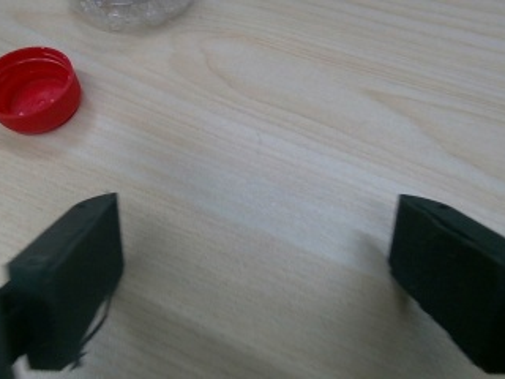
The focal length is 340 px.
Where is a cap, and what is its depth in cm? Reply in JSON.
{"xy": [30, 89], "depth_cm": 12.9}
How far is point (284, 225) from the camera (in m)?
0.106
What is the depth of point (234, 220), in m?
0.106
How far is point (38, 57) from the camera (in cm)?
12.5
